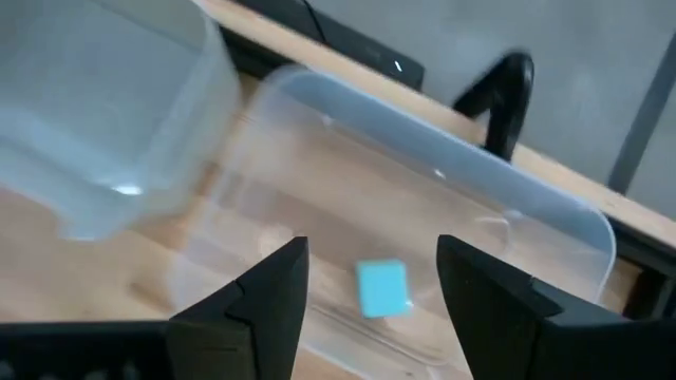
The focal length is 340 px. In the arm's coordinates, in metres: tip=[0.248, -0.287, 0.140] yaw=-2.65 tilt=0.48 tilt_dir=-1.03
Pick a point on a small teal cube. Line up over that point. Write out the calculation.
Small teal cube: at (381, 273)
Spot straight below the gripper: (364, 239)
Offset right in the image ≈ 0.009 m
Offset up in the image ≈ -0.021 m
Image right, in the arm's axes = (cos(yaw), sin(yaw)) = (cos(-2.65), sin(-2.65)) = (-0.882, -0.472)
Image up, in the arm's axes = (-sin(yaw), cos(yaw)) = (0.472, -0.882)
Move = offset right · image right + offset up · image up = 0.009 · (-0.882, -0.472) + (-0.021) · (0.472, -0.882) = (-0.018, 0.014) m
New position = tip + move = (0.248, -0.287) + (-0.018, 0.014) = (0.230, -0.273) m
Distance to move = √((-0.018)² + 0.014²) = 0.023 m
Lined up already (within 0.02 m)? 0.023 ≥ 0.02, so no
